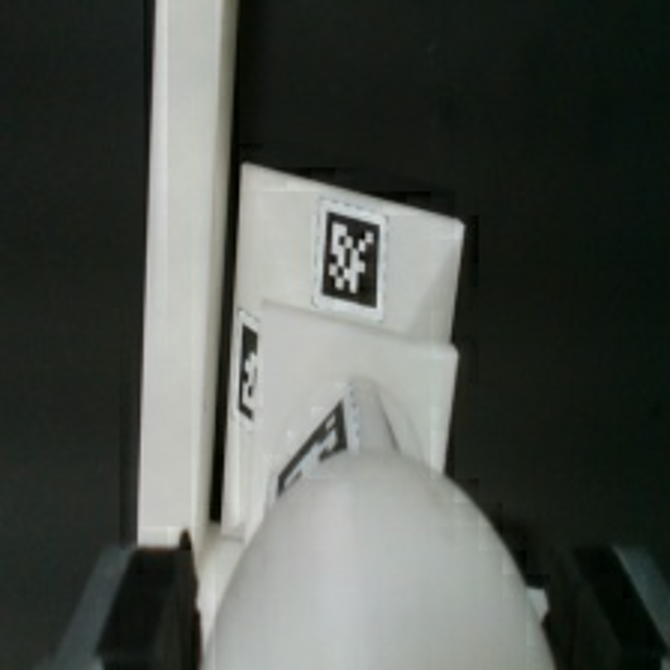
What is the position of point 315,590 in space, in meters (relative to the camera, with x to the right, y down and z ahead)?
(-0.003, 0.021, 0.067)

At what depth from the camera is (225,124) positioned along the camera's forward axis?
6.67 inches

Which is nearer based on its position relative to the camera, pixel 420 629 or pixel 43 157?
pixel 420 629

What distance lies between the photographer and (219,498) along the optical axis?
0.200m

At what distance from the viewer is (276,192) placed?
179 mm

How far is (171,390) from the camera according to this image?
168 millimetres

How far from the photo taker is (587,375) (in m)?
0.203

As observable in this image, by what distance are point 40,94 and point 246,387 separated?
0.097 meters

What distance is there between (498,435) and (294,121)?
0.114 m

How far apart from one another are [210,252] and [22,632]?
0.447 feet

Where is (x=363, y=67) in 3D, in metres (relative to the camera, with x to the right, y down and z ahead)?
(0.009, -0.056, 0.180)

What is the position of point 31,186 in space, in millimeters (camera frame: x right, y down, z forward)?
(-117, -31, 180)

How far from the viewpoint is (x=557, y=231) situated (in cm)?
19.4

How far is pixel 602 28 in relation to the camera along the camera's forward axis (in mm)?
183

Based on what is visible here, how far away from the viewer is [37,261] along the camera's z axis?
0.604 feet

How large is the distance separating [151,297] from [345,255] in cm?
6.9

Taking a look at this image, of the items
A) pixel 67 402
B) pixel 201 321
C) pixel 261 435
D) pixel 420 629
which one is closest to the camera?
pixel 420 629

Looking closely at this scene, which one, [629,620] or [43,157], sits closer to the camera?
[629,620]

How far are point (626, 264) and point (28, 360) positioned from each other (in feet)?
0.803

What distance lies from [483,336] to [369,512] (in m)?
0.137

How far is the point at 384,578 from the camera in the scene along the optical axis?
0.220 feet

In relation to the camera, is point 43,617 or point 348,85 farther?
point 43,617

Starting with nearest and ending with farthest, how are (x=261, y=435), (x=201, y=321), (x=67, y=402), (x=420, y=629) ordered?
1. (x=420, y=629)
2. (x=261, y=435)
3. (x=201, y=321)
4. (x=67, y=402)
